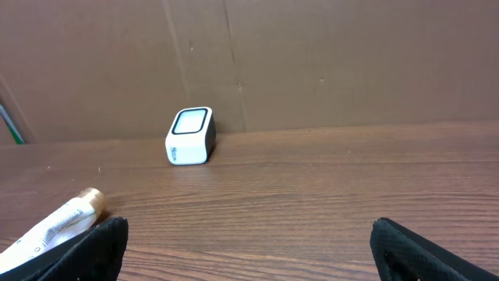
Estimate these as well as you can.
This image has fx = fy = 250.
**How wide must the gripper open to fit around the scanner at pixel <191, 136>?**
10.6cm

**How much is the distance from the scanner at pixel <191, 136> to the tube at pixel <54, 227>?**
26.8cm

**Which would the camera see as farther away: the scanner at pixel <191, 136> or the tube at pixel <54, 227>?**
the scanner

